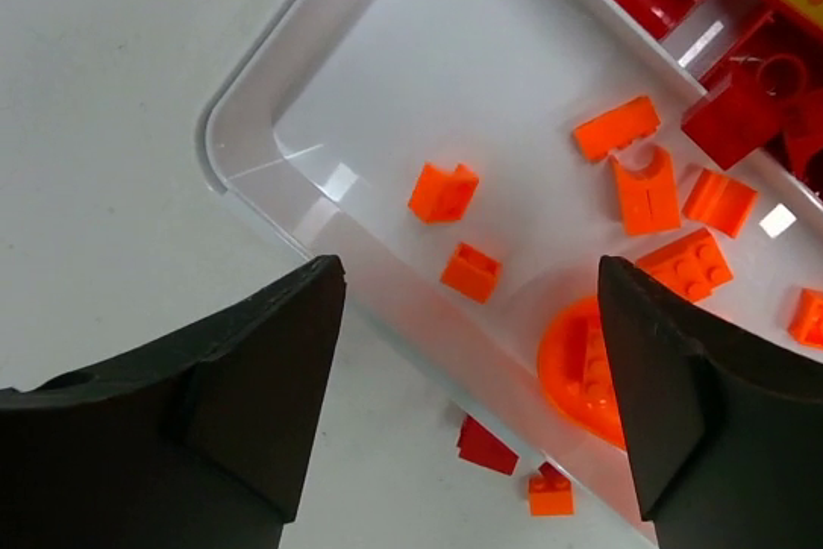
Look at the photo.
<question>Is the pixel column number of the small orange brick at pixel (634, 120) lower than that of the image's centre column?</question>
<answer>no</answer>
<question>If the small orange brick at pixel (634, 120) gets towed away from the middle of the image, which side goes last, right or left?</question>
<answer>left</answer>
